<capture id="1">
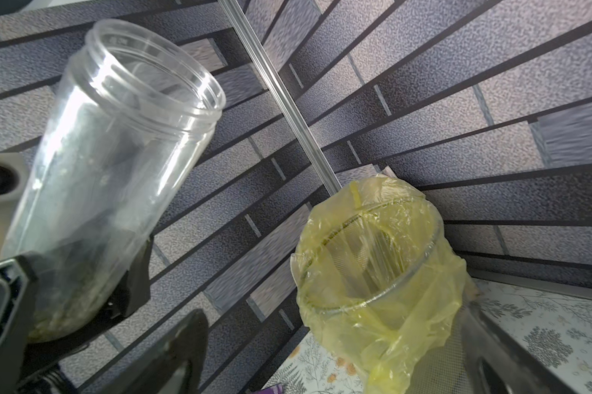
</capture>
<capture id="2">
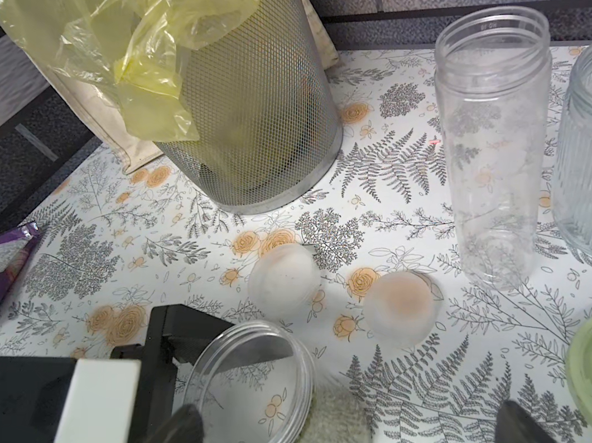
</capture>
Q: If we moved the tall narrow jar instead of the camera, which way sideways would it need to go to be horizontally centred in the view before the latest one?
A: Right.
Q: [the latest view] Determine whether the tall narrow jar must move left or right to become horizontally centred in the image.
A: Left.
